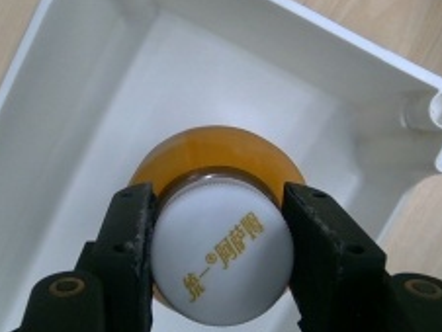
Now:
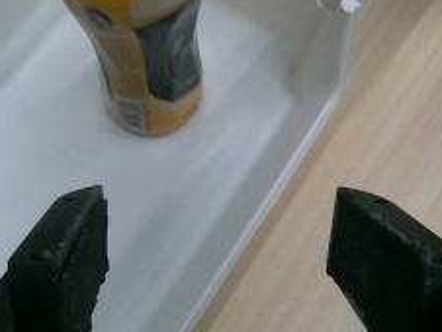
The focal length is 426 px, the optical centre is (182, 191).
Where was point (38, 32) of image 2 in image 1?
[90, 119]
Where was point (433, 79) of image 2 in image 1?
out of view
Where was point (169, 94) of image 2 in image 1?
hidden
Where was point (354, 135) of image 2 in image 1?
[422, 204]
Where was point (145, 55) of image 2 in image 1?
hidden
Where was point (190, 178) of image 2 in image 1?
hidden
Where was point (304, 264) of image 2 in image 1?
hidden
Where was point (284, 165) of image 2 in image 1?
hidden
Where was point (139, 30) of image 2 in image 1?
hidden
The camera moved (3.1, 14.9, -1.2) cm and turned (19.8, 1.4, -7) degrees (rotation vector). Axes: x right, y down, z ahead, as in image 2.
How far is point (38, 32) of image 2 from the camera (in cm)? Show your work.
Match in image 1: (90, 119)
Lens distortion: small
With the camera's turn undone = (90, 119) rotated by (-19.8, -1.4, 7) degrees = (80, 256)
Shift in y = 256 - 32 = 224 px
Pixels from centre = 256 - 191 = 65 px
Depth = (focal length · move down - pixels from centre · move ahead) / shift = (426 · 14.9 - 65 · (-1.2)) / 224 = (6347.4 - (-78)) / 224 = 6425.4 / 224 = 28.7 cm
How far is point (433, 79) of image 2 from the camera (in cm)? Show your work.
Match in image 1: out of view, so can't triangulate
Depth ≈ 26.6 cm
